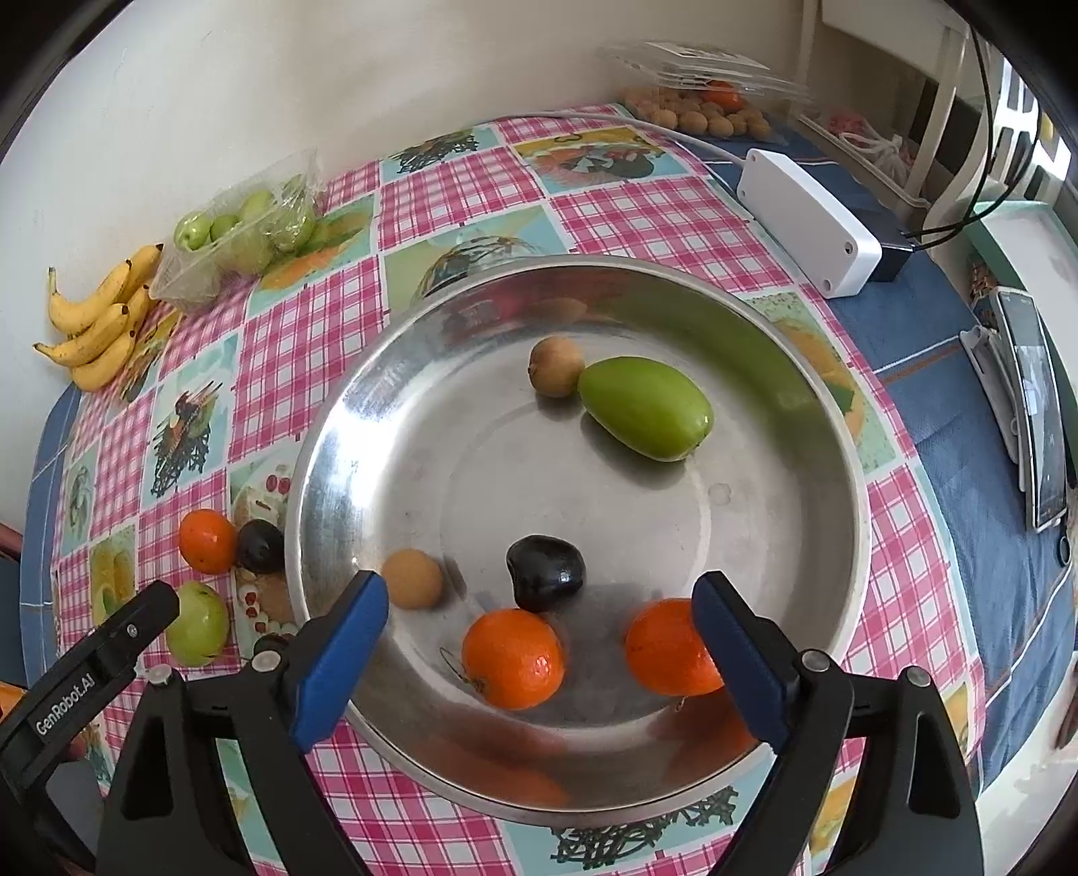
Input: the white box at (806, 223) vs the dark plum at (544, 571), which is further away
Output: The white box lies farther out.
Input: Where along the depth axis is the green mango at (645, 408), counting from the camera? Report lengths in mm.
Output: That's 151 millimeters.
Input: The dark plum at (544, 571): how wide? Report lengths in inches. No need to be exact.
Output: roughly 1 inch
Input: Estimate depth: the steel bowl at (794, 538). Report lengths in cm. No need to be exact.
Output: About 15 centimeters.
